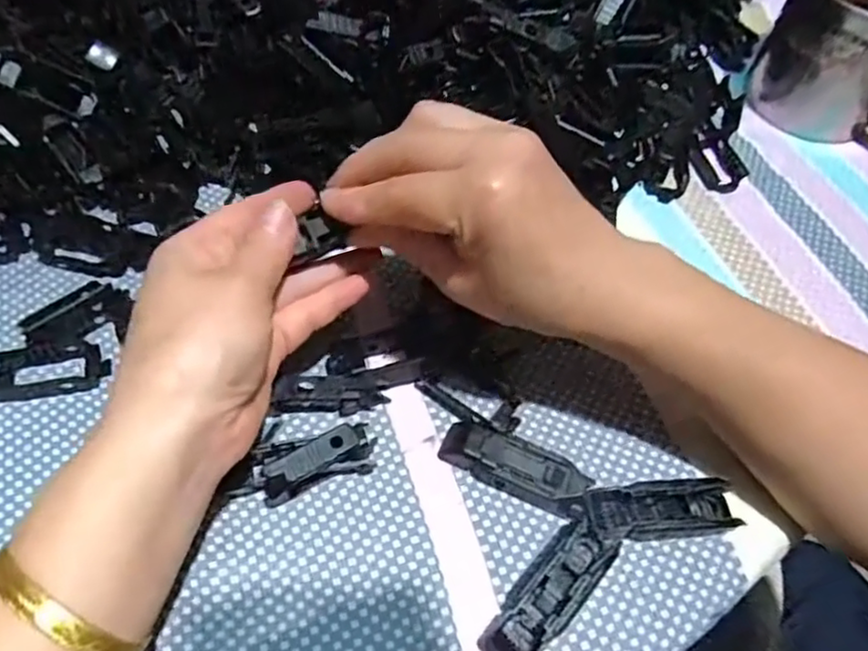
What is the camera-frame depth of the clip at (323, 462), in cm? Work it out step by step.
Edge pixels: (263, 482), (370, 442)
Real span across the view ≈ 4.9 cm
Span in pixels = √((370 - 263)² + (482 - 442)²) = 114 px
Focal length ≈ 660 px
Distance = focal length · real span / span in pixels = 660 · 4.9 / 114 = 28.4 cm
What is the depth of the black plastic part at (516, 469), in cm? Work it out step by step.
Edge pixels: (444, 439), (583, 503)
Real span across the view ≈ 6.8 cm
Span in pixels = √((583 - 444)² + (503 - 439)²) = 153 px
Distance = focal length · real span / span in pixels = 660 · 6.8 / 153 = 29.3 cm
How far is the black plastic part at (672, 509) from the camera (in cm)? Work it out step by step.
Edge pixels: (587, 518), (726, 502)
Real span across the view ≈ 6.0 cm
Span in pixels = √((726 - 587)² + (518 - 502)²) = 140 px
Distance = focal length · real span / span in pixels = 660 · 6.0 / 140 = 28.3 cm
